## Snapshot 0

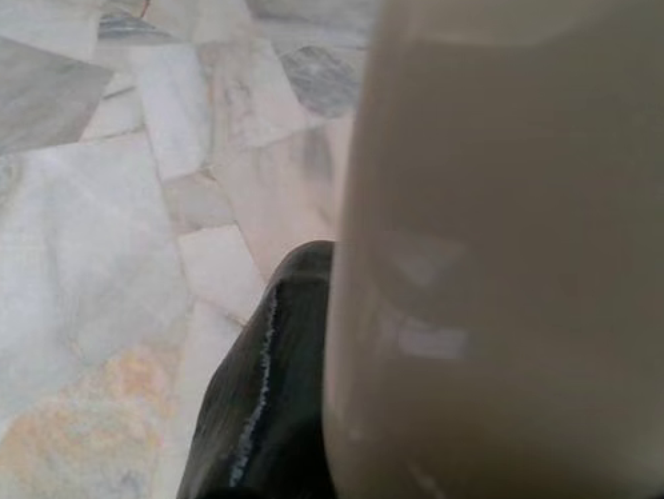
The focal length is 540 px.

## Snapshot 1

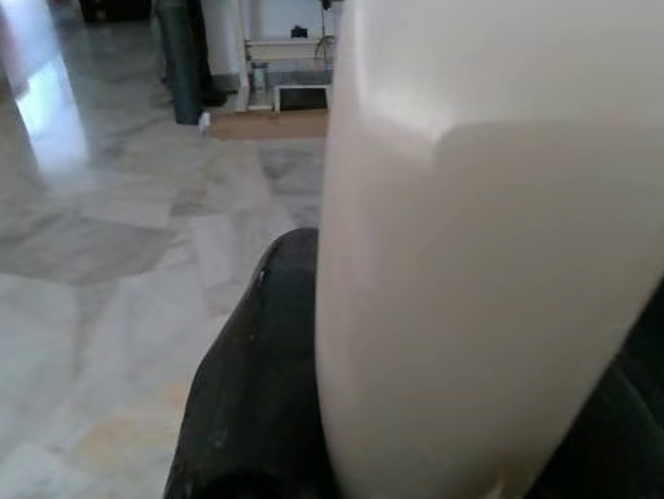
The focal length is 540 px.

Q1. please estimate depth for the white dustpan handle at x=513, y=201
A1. That's 5.8 cm.

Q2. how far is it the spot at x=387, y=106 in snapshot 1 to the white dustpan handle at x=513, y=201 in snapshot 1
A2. Close to 1.7 cm.

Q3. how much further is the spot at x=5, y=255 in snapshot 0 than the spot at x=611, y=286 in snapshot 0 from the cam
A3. Roughly 70.1 cm farther from the camera.

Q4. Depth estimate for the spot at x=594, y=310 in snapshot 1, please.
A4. The spot at x=594, y=310 in snapshot 1 sits about 6.6 cm away.

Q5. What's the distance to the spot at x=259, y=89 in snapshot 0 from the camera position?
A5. 110.4 cm.

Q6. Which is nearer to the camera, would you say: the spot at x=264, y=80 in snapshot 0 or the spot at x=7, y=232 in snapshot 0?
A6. It looks like the spot at x=7, y=232 in snapshot 0 is nearer.

